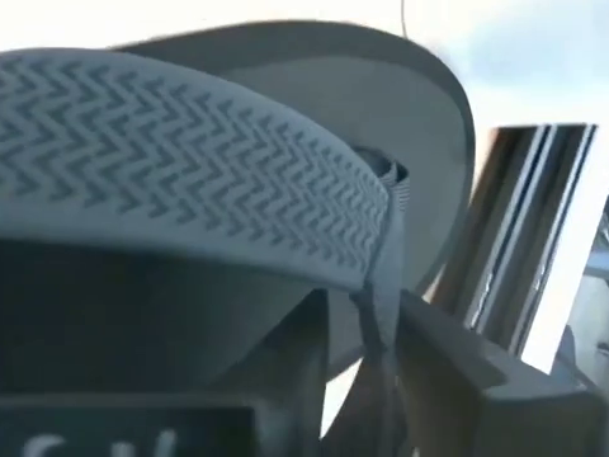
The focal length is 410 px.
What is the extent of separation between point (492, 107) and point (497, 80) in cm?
1.4

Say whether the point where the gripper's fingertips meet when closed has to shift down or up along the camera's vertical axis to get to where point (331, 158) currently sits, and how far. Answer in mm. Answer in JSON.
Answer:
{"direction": "up", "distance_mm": 32}

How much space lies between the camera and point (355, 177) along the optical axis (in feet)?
0.265

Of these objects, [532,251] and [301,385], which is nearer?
[301,385]

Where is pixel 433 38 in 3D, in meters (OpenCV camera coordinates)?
(0.050, -0.074, 0.158)

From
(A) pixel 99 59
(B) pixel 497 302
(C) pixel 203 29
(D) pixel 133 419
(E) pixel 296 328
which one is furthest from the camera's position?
(B) pixel 497 302

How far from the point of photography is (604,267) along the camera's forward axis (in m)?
1.702

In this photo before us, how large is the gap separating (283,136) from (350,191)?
1.7cm

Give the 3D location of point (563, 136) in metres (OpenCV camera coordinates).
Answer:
(0.152, -0.054, 0.233)

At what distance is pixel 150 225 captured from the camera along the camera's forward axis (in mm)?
57

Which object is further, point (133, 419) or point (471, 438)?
point (471, 438)

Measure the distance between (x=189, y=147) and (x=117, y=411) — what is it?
0.124 ft

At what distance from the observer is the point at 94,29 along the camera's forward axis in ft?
0.334

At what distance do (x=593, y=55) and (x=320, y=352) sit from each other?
0.124 metres

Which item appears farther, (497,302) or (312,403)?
(497,302)

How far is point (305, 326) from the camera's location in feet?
0.263

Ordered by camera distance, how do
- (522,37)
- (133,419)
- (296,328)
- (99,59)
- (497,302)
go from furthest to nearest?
(497,302)
(522,37)
(296,328)
(99,59)
(133,419)

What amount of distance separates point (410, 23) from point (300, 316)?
13.4cm

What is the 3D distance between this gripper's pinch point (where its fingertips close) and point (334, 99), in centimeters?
6.2

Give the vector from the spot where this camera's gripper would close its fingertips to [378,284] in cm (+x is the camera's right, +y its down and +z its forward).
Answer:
(-0.1, -0.8, -2.7)

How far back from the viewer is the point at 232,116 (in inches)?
2.60

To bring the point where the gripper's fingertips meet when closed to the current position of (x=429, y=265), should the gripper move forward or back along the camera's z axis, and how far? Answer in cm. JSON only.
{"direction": "forward", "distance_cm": 7.0}

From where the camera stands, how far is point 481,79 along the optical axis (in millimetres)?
153

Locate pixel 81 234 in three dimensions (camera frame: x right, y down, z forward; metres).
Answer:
(-0.028, 0.001, 0.054)

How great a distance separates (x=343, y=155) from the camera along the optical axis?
0.079m

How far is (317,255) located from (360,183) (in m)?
0.019

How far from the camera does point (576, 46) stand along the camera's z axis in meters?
0.124
